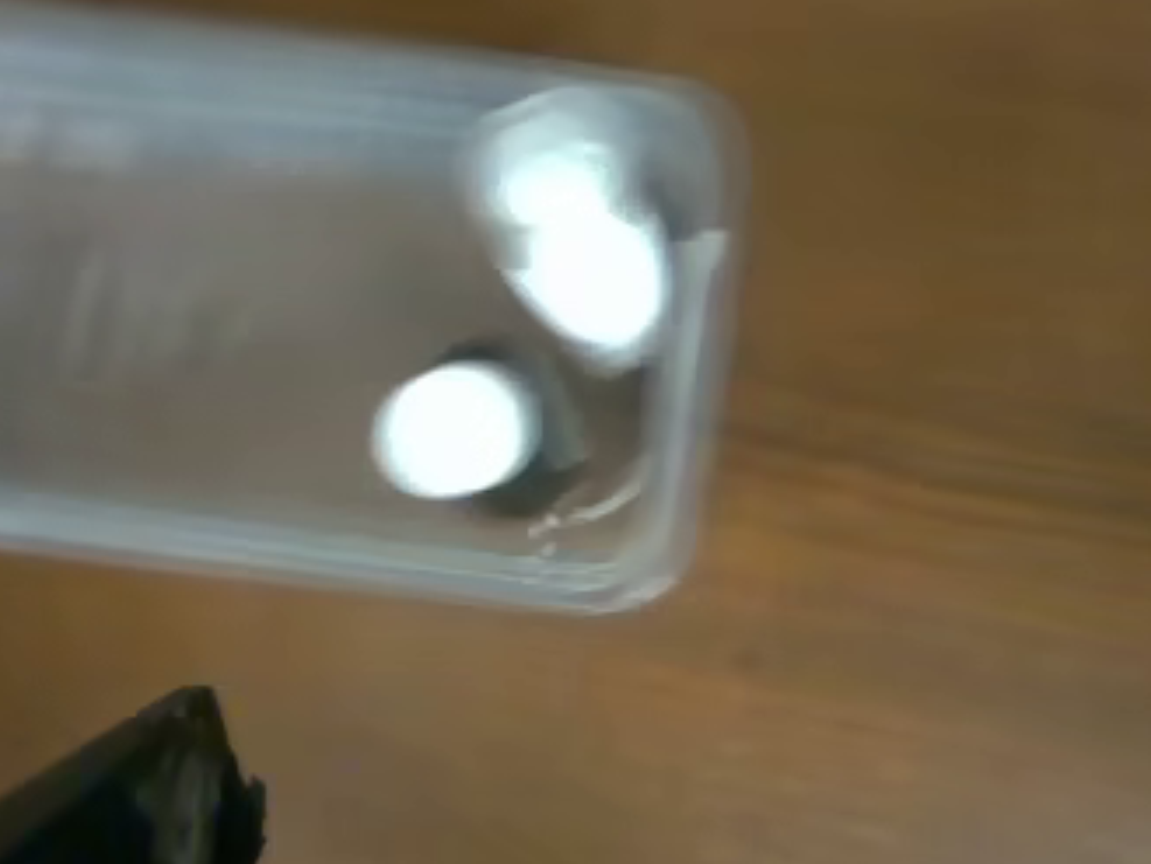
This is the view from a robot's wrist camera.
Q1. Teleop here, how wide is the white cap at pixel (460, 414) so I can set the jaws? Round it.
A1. 4 centimetres

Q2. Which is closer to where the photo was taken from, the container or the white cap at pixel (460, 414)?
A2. The white cap

